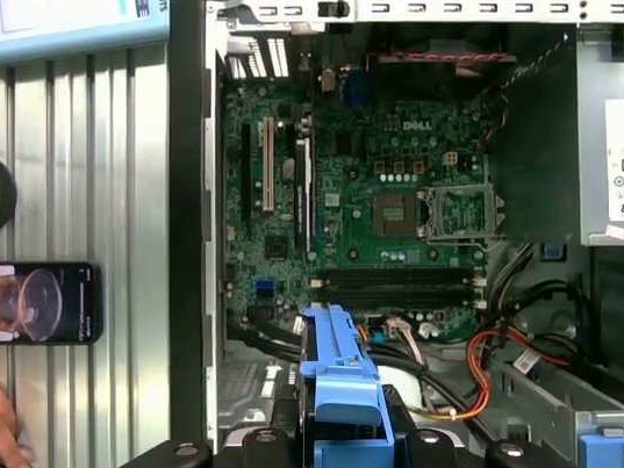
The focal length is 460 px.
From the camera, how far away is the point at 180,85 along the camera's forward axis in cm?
27.4

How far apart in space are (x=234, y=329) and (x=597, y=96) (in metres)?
0.33

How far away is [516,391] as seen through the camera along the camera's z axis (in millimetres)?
374

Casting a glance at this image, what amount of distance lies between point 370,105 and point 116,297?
1.008 feet

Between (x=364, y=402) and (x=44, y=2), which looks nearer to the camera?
(x=364, y=402)

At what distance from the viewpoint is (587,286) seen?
0.44 m

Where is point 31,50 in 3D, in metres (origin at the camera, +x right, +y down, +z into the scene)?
(-0.260, -0.171, 0.418)

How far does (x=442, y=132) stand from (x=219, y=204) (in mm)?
220

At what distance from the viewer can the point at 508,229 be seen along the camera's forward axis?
39.8 cm

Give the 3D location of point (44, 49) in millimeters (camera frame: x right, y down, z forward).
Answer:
(-248, -171, 418)

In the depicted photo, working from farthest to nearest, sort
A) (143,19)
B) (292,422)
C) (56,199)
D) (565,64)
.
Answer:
(56,199) > (143,19) > (565,64) > (292,422)

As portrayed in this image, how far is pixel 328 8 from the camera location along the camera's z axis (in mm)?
275

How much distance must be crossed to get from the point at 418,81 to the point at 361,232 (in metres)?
0.15

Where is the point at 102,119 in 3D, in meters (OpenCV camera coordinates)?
(-0.206, -0.113, 0.446)

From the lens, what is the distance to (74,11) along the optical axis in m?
0.41

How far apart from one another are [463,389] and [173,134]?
343mm

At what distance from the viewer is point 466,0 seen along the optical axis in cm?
27.5

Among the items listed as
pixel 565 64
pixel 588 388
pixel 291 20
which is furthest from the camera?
pixel 588 388

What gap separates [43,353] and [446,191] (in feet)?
1.38

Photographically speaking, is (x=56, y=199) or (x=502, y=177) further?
(x=56, y=199)

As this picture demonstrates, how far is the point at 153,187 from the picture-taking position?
0.45 meters

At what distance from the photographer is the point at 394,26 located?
0.28m

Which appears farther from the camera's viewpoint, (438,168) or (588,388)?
(438,168)
